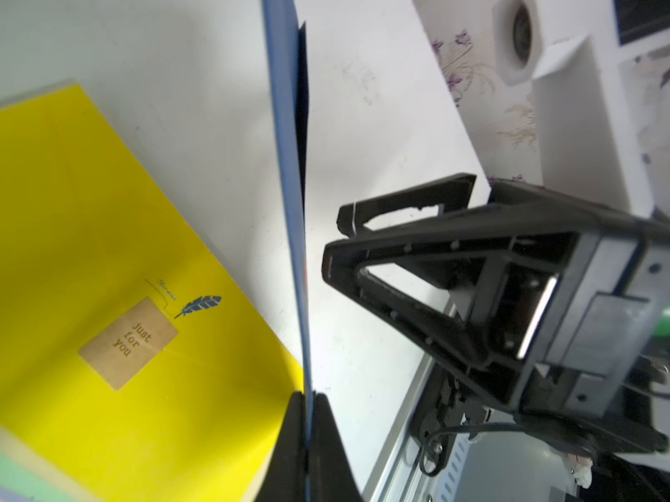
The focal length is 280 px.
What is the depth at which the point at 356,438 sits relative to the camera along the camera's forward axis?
248 mm

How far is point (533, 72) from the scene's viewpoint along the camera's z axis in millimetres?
122

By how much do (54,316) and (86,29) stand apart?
0.471 ft

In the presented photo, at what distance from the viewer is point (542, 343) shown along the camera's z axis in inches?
4.07

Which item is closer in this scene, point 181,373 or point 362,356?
point 181,373

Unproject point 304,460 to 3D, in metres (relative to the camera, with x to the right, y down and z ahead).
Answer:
(-0.008, 0.047, 0.067)

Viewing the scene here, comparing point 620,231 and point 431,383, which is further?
point 431,383

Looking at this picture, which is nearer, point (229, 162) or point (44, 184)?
point (44, 184)

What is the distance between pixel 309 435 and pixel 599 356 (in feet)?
0.326

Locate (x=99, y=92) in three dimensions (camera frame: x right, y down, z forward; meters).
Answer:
(-0.130, -0.082, 0.145)

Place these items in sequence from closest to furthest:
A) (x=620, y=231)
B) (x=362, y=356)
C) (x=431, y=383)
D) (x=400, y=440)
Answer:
(x=620, y=231) → (x=362, y=356) → (x=400, y=440) → (x=431, y=383)

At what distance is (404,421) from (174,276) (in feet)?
0.843

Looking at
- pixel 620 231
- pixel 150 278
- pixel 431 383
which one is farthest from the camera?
pixel 431 383

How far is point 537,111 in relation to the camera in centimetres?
13.8

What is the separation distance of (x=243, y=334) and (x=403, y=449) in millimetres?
211

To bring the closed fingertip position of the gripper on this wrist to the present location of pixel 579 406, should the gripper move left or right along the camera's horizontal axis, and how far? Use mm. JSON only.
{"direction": "right", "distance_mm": 94}

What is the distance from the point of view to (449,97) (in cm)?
40.6

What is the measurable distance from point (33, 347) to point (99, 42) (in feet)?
0.502

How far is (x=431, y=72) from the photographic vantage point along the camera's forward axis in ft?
1.248

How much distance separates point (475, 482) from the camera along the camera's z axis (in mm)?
368

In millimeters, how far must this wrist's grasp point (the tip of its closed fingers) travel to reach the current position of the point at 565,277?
91

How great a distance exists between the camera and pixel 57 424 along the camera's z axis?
4.82 inches

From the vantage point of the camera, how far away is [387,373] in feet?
0.918

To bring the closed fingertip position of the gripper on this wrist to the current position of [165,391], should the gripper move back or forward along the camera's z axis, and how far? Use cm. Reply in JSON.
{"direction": "forward", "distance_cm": 5.5}

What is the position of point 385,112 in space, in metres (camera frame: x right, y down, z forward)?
(0.053, -0.141, 0.309)

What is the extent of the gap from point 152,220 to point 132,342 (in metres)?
0.063

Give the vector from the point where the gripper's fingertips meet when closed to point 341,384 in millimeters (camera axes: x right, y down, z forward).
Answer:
(11, 57, 145)
